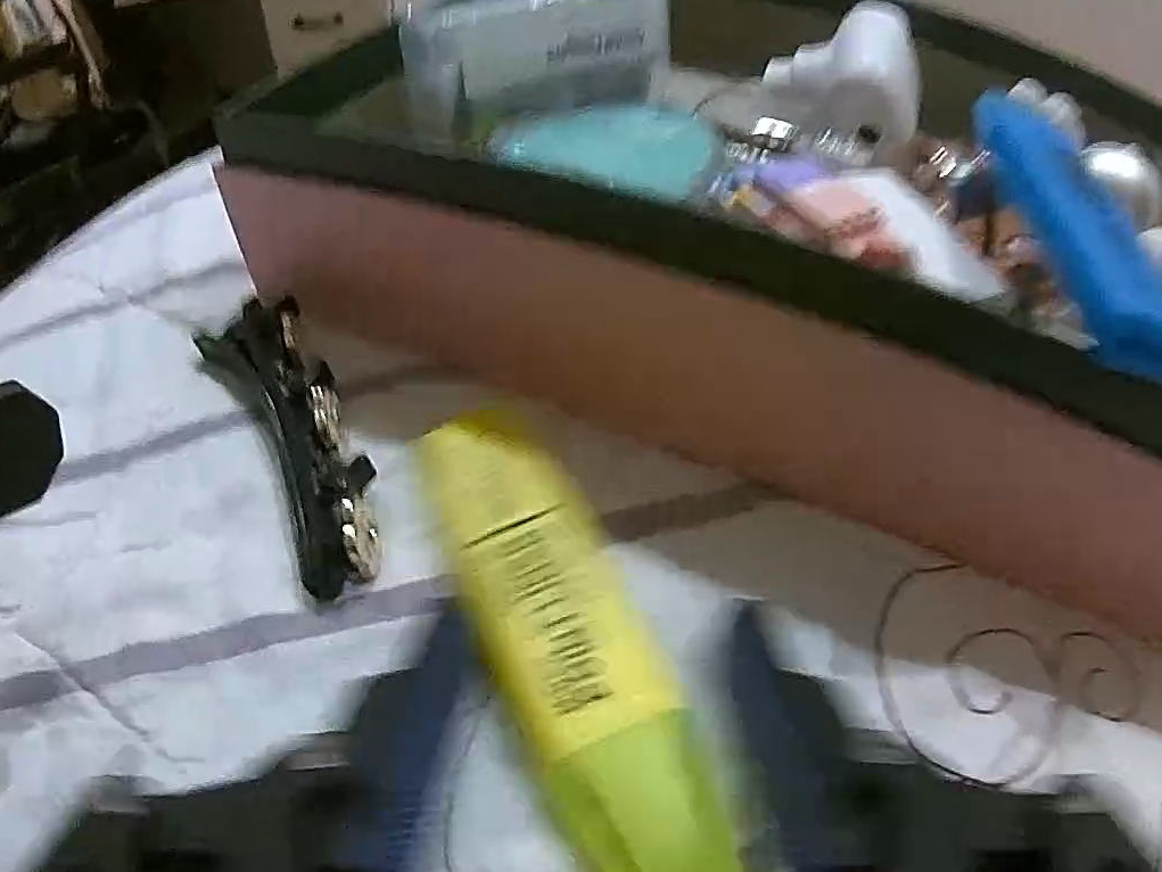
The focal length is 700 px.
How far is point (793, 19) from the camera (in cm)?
26.5
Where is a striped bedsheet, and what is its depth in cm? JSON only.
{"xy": [129, 575], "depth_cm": 12.8}
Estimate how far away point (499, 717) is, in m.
0.114
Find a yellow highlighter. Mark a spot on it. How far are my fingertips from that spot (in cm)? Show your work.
Where the fingertips would meet: pixel (598, 637), depth ≈ 12.9 cm
Yellow highlighter: pixel (578, 655), depth ≈ 10.8 cm
Ahead = object depth - fingertip depth = 10.8 - 12.9 = -2.1 cm
Right of the fingertips ≈ -0.3 cm
Down from the fingertips ≈ -0.3 cm
Distance = sqrt(ahead^2 + right^2 + down^2) = sqrt((-2.1)^2 + (-0.3)^2 + (-0.3)^2) = 2.1 cm
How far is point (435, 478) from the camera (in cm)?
13.7
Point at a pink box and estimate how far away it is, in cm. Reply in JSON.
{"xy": [720, 416], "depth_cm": 13.8}
